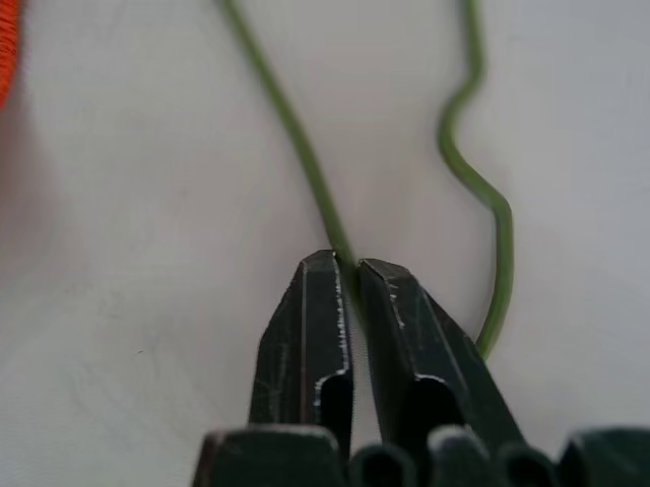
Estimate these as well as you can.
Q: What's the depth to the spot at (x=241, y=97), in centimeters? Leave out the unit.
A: 11.3
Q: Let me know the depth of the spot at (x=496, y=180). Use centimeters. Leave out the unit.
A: 11.2
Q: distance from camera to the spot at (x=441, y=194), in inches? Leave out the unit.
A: 4.4
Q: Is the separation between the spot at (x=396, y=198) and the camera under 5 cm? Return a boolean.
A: False
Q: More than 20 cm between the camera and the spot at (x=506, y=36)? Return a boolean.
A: False
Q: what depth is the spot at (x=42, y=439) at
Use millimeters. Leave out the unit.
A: 113
